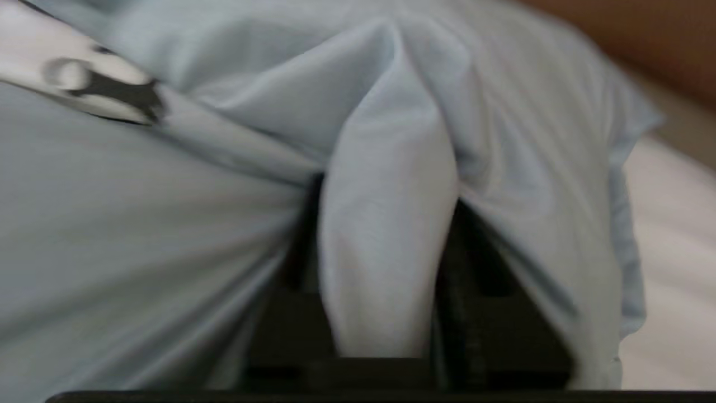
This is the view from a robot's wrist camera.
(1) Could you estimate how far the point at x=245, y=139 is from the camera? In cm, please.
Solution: The point at x=245, y=139 lies at roughly 14.7 cm from the camera.
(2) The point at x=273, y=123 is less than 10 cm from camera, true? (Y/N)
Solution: N.
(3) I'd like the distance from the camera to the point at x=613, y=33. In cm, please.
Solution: From the look of it, the point at x=613, y=33 is 34.8 cm from the camera.
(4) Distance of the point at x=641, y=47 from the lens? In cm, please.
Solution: The range from the camera to the point at x=641, y=47 is 33.9 cm.
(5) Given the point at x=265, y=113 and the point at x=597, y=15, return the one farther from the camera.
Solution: In terms of distance to the camera, between the point at x=265, y=113 and the point at x=597, y=15 the larger belongs to the point at x=597, y=15.
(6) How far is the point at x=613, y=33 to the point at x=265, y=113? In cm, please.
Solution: Taking depth into account, the point at x=613, y=33 and the point at x=265, y=113 are 37.4 cm apart.
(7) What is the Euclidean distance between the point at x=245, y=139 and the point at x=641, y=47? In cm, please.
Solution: The distance of the point at x=245, y=139 from the point at x=641, y=47 is about 39.0 cm.
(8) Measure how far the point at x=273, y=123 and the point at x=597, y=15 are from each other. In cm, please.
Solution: The vector from the point at x=273, y=123 to the point at x=597, y=15 has a length of 36.5 cm.
